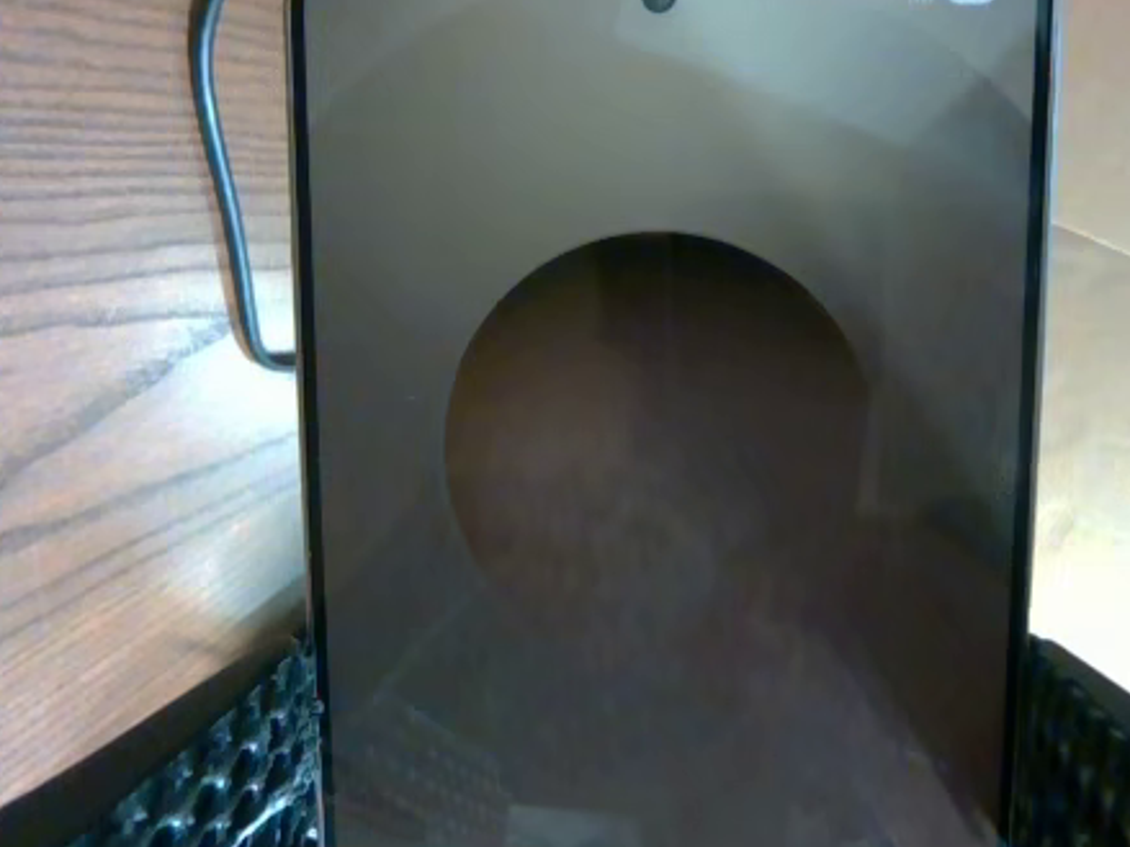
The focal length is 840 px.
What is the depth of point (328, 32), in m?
0.082
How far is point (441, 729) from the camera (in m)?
0.091
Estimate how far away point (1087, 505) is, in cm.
80.7
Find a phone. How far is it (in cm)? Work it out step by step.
Position in the image: (675, 158)
Edge pixels: (302, 396), (1036, 396)
Span in the image = 1036 − 302 = 734 px
Actual span ≈ 7.5 cm
Depth = focal length × actual span / span in the image = 840 × 7.5 / 734 = 8.6 cm
